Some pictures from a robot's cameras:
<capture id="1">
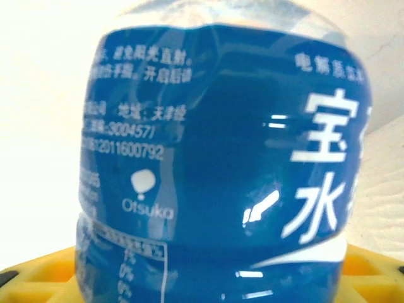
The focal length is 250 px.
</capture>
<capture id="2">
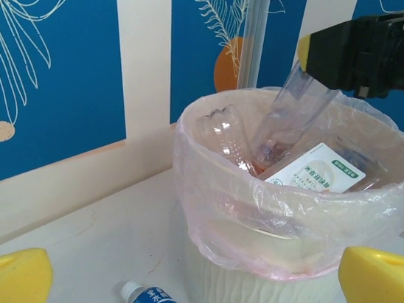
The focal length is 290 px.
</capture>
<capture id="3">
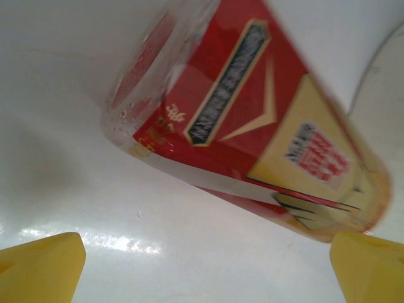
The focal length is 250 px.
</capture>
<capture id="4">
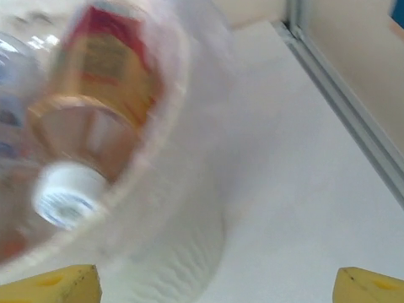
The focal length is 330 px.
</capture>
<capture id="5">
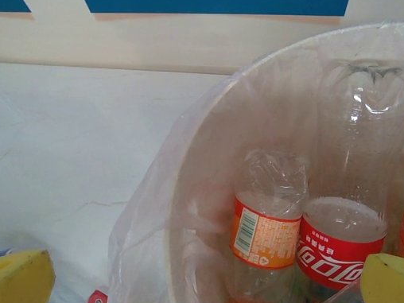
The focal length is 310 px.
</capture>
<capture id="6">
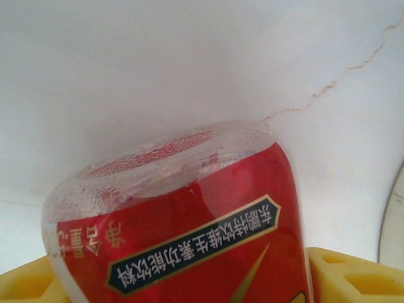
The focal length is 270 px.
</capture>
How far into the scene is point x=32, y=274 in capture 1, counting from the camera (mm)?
63 mm

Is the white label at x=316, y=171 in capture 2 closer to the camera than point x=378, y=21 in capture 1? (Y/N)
Y

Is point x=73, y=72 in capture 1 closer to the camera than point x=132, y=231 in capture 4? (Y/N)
N

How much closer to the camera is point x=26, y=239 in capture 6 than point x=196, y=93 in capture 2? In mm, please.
631 mm

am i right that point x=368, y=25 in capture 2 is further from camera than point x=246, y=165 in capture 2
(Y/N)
N

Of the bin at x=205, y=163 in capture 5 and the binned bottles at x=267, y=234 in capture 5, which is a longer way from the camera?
The binned bottles

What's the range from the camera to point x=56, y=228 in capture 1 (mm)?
259 mm

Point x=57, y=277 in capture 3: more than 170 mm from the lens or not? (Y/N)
N

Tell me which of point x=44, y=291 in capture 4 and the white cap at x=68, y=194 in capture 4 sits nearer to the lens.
Point x=44, y=291 in capture 4

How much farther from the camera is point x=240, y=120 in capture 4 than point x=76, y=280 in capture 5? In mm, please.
107 mm

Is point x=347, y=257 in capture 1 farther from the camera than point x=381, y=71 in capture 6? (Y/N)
N

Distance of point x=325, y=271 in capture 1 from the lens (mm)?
63 mm

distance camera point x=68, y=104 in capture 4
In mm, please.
183 mm

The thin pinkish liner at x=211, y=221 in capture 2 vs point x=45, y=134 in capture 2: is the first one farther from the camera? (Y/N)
N

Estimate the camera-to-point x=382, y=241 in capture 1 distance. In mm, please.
228 mm

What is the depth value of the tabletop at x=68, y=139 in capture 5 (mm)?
573 mm

